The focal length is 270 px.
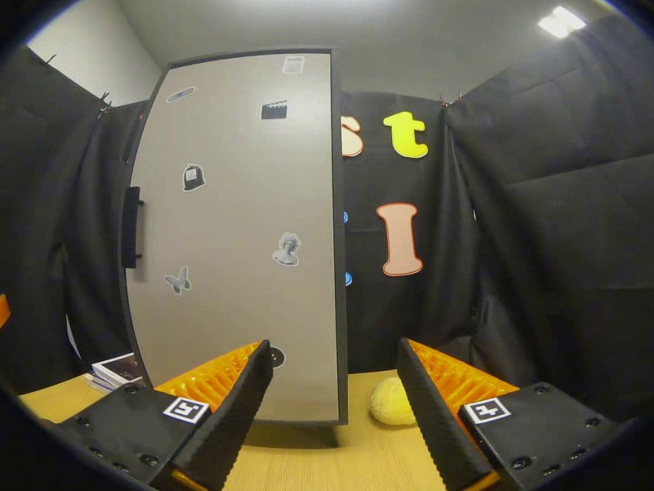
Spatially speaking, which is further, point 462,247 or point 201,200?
point 462,247

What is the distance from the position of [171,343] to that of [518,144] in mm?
958

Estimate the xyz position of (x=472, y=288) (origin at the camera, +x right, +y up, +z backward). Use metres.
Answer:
(0.456, -0.161, -0.731)

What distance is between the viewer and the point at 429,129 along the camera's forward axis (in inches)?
34.16

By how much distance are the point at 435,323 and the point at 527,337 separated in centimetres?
32.1

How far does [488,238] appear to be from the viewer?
686 millimetres

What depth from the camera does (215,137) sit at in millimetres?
351

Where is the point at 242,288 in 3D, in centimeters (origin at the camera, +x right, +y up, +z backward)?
(-11.7, -6.9, -34.9)

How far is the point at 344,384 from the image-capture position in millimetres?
349

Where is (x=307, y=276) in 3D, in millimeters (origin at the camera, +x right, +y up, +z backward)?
(-27, -48, -352)

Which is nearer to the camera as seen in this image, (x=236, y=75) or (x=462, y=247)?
(x=236, y=75)

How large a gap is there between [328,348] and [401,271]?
52.4 cm

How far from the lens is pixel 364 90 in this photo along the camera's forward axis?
0.934m

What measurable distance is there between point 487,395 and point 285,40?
2376 mm

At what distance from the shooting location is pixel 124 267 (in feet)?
1.036

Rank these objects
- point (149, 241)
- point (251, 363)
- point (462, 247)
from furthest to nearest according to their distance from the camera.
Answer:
point (462, 247)
point (149, 241)
point (251, 363)

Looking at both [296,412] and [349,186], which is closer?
[296,412]

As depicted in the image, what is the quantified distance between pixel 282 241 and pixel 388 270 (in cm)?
53.6

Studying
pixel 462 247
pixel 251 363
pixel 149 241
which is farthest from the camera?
pixel 462 247

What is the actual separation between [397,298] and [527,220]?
0.478 m

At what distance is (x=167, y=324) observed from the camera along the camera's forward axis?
34.5 cm

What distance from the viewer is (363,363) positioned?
78.5 centimetres

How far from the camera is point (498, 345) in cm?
58.4
